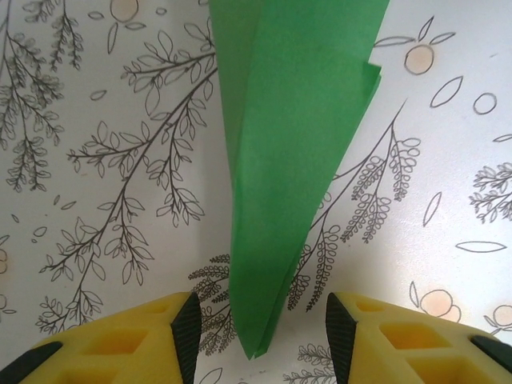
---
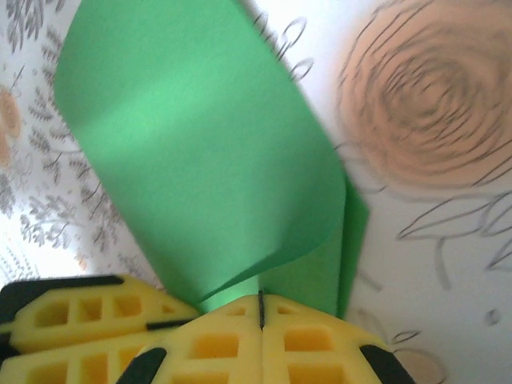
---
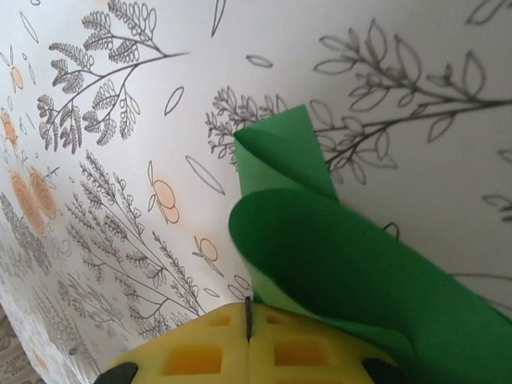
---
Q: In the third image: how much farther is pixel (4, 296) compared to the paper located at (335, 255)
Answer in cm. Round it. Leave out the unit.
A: 46
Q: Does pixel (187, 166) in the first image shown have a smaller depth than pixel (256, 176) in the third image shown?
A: no
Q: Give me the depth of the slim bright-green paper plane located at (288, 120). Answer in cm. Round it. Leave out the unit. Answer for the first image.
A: 9
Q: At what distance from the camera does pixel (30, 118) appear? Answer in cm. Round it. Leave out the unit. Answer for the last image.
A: 15
